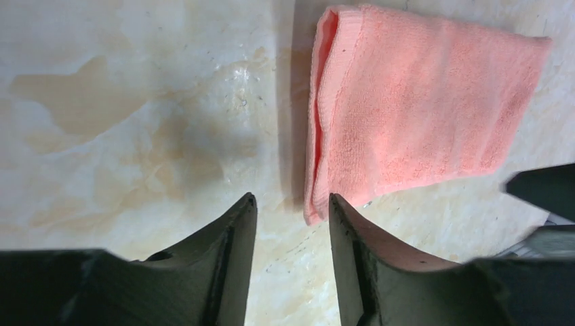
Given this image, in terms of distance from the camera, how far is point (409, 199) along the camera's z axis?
0.909 ft

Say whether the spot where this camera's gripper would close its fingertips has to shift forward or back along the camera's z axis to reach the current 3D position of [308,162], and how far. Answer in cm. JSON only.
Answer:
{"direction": "forward", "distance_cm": 2.8}

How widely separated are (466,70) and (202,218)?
0.21 metres

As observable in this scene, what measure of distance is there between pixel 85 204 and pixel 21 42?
6.6 centimetres

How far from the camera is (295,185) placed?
19.2cm

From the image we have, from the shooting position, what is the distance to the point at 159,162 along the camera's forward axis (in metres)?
0.14

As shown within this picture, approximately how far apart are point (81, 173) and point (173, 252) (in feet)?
0.25

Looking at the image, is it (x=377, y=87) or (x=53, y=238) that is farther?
(x=377, y=87)

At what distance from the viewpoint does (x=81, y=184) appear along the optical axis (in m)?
0.12

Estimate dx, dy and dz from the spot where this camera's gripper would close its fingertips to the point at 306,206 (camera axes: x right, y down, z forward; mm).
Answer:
(9, 8, 36)

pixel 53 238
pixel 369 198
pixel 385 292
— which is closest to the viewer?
pixel 385 292

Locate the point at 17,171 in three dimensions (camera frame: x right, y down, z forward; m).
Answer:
(-0.106, 0.003, 0.112)

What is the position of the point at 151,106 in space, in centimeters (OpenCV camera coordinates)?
(-6.2, -2.5, 12.9)

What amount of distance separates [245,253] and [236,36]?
9.8 cm

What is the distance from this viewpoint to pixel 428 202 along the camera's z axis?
0.982 feet

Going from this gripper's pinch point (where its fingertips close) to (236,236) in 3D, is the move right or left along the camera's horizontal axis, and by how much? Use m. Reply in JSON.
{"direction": "left", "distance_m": 0.018}

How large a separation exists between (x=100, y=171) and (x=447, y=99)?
0.749 feet

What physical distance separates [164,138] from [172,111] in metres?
0.01

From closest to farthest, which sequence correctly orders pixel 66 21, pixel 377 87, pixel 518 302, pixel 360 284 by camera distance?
pixel 518 302 < pixel 360 284 < pixel 66 21 < pixel 377 87

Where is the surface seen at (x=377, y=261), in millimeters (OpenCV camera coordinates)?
(20, 23, 68)

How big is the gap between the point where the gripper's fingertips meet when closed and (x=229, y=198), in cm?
4.1

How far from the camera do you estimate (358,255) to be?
0.08 meters

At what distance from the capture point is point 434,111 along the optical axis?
218mm

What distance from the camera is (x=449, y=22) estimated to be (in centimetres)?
19.2

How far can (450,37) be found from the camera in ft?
0.64

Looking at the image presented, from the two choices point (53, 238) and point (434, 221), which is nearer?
point (53, 238)

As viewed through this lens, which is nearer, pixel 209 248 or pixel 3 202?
pixel 209 248
